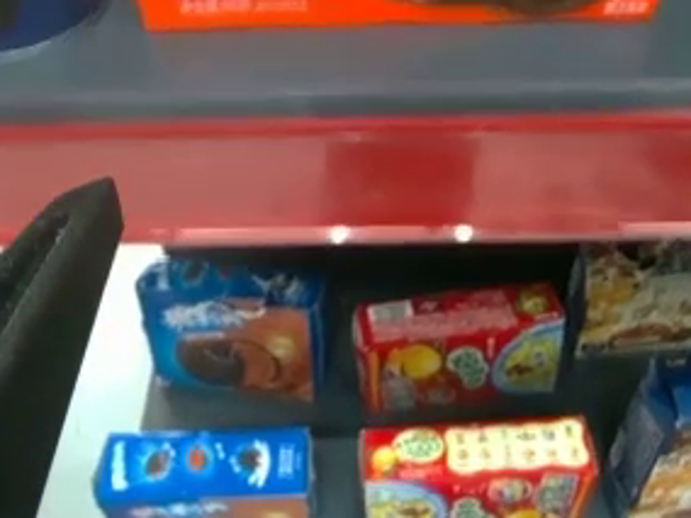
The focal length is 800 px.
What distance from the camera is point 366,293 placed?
62.6cm

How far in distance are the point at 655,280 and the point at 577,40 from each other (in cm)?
37.7

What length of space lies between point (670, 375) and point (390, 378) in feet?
0.687

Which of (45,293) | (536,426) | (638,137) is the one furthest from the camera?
(536,426)

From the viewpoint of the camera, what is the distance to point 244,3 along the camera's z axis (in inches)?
10.18

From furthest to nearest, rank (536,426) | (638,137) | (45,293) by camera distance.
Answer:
(536,426) > (638,137) > (45,293)

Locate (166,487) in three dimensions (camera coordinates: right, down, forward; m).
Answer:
(-0.112, 0.144, 0.503)

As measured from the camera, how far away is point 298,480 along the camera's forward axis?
50.3cm

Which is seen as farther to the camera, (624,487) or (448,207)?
(624,487)

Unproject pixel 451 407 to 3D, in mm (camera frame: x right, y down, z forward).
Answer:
(84, 117, 627)

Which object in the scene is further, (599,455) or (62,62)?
(599,455)

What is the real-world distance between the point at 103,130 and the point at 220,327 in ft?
1.229

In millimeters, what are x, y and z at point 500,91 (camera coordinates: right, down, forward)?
(47, -51, 241)

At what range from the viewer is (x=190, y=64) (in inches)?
10.02

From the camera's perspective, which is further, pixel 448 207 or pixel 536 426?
pixel 536 426

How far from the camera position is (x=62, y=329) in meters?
0.106

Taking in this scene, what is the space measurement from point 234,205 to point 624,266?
0.397 m

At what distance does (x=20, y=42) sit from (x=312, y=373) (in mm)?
403

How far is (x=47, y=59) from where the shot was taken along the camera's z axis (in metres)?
0.261

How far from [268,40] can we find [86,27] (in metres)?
0.063

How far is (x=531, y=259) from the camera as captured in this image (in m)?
0.635

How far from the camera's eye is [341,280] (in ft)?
2.090

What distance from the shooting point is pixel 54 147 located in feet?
0.804
